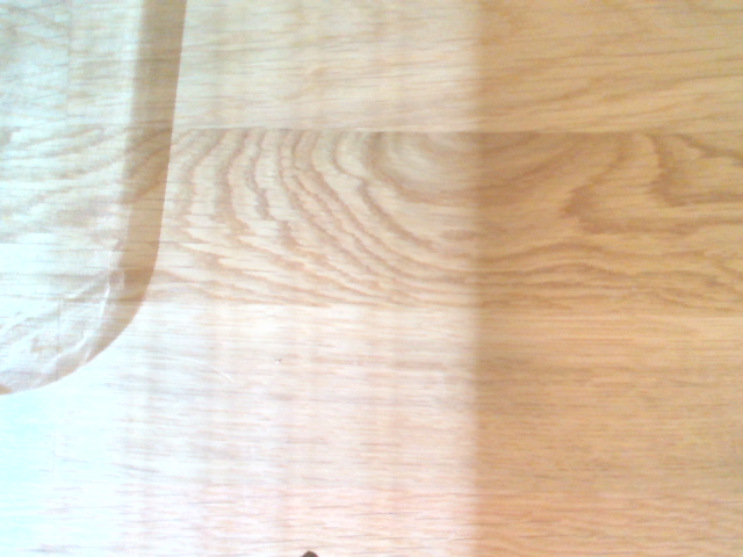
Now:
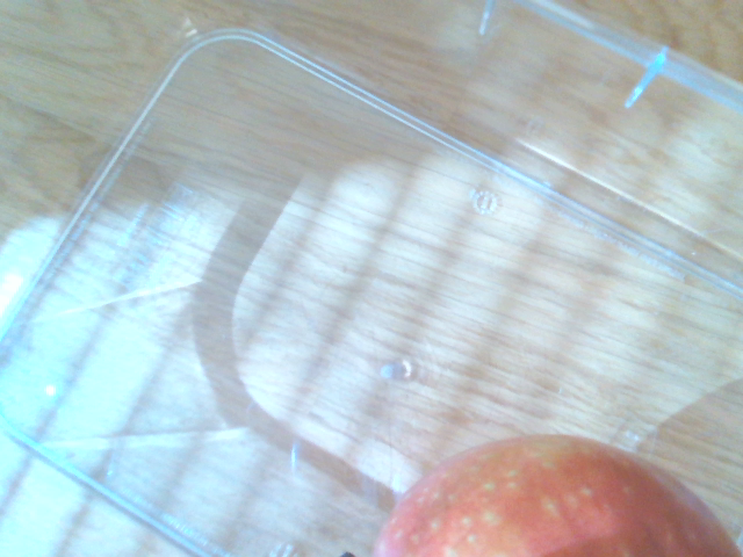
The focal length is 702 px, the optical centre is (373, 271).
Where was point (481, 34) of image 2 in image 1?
out of view
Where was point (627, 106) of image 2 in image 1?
out of view
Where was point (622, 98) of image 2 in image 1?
out of view
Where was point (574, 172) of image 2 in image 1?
out of view
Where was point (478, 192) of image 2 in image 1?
out of view
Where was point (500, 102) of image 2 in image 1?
out of view
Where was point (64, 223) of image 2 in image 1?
out of view
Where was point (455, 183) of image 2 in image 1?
out of view
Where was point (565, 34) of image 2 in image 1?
out of view
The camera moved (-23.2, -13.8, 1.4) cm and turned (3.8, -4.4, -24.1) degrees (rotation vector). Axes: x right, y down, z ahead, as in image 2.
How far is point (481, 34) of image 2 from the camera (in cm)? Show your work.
Same point in image 1: out of view, so can't triangulate
Depth ≈ 23.0 cm
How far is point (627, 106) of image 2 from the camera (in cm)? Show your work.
Same point in image 1: out of view, so can't triangulate
Depth ≈ 22.5 cm
